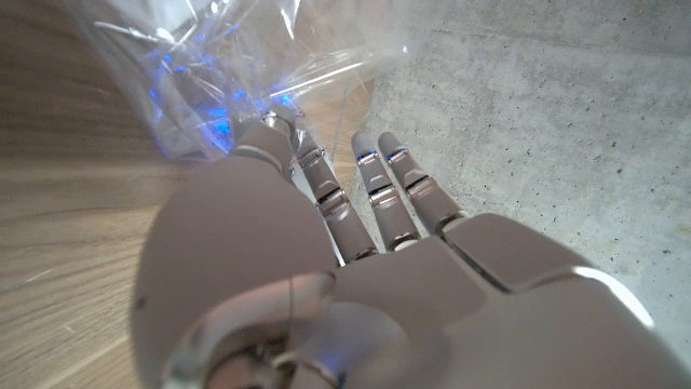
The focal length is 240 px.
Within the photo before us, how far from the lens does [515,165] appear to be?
58.7 cm

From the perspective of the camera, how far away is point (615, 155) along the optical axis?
1.742 feet

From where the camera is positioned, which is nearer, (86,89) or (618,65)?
(86,89)

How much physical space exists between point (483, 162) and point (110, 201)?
0.69m

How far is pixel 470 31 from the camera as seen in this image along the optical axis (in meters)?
0.58

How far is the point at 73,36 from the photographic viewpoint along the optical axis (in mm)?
104

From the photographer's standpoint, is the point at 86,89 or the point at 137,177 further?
the point at 137,177

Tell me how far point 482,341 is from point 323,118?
36.6cm

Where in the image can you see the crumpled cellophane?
(216, 65)

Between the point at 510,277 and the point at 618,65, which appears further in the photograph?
the point at 618,65

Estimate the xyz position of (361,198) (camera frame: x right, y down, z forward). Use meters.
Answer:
(0.063, -0.006, 0.728)

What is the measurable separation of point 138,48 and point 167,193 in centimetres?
7.9

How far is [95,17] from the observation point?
0.357ft

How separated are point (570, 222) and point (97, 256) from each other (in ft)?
2.65

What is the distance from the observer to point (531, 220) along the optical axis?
0.59m

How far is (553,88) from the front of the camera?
0.55 meters

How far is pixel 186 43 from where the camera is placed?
13.8cm

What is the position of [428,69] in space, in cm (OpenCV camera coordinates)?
(22.4, -30.7, 61.3)
